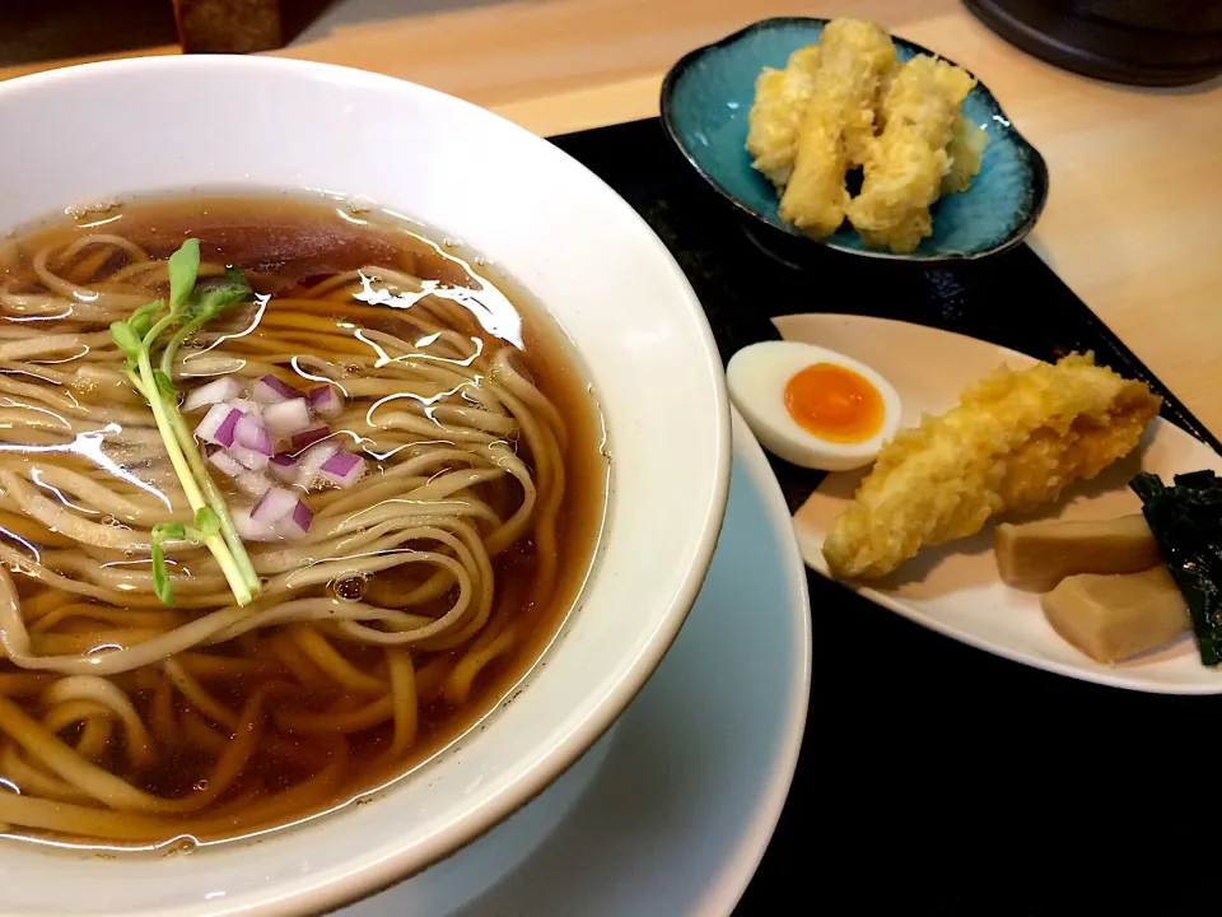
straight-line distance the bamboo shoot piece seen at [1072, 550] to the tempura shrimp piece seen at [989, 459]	3 cm
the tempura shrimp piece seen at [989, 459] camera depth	36 cm
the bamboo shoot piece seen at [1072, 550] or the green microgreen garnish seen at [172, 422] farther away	The bamboo shoot piece
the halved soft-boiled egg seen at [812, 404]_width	3 cm
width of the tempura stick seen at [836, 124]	2 cm
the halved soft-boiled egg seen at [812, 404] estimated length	5 cm
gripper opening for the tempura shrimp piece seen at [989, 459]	3 cm
